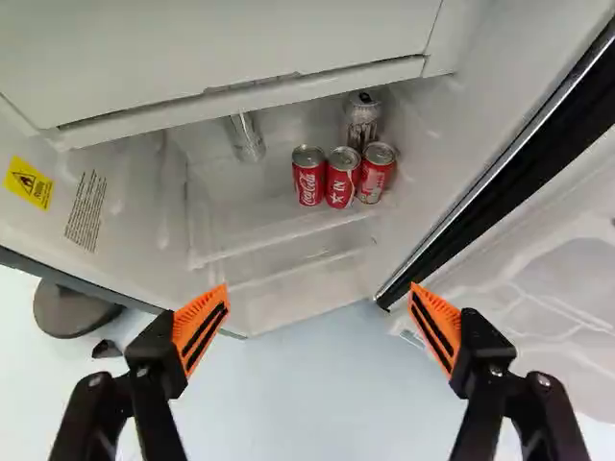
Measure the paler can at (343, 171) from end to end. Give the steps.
Physical size ≈ 10.2 cm
Edges: (341, 208), (345, 146)
Size in the image = √((345 - 341)² + (208 - 146)²) = 62 px
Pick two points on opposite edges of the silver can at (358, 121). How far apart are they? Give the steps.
Physical size ≈ 5.0 cm
Edges: (346, 121), (378, 121)
Size in the image = 378 - 346 = 32 px
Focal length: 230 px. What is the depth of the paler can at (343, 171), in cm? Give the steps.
Distance from the camera = focal length × physical size / size in the image = 230 × 10.2 / 62 = 37.8 cm
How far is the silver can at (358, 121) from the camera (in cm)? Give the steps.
Distance from the camera = focal length × physical size / size in the image = 230 × 5.0 / 32 = 35.9 cm
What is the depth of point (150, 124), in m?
0.198
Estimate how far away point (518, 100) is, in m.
0.195
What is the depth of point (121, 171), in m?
0.272
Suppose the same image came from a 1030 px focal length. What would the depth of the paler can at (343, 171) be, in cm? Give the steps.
Distance from the camera = focal length × physical size / size in the image = 1030 × 10.2 / 62 = 169.5 cm
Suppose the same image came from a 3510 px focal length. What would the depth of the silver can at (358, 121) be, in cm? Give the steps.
Distance from the camera = focal length × physical size / size in the image = 3510 × 5.0 / 32 = 548.4 cm
